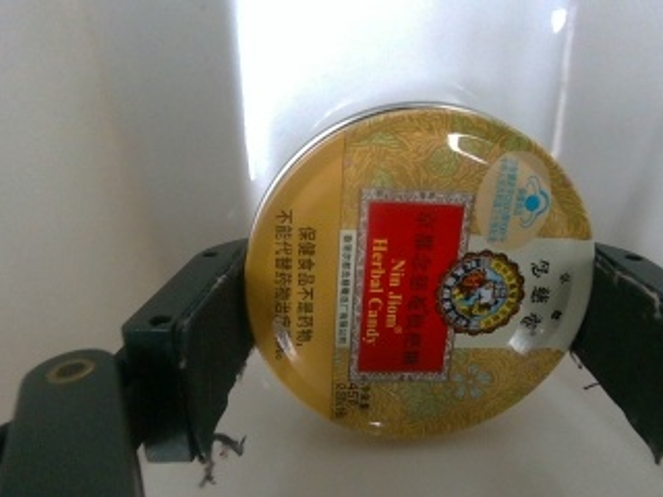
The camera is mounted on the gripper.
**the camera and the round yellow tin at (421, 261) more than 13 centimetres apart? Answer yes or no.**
No.

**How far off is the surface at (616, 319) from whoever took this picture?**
Approx. 8.1 centimetres.

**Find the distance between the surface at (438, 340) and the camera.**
Approx. 8.8 centimetres.

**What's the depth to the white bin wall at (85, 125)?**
Approx. 11.9 centimetres.

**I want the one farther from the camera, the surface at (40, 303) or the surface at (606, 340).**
The surface at (40, 303).

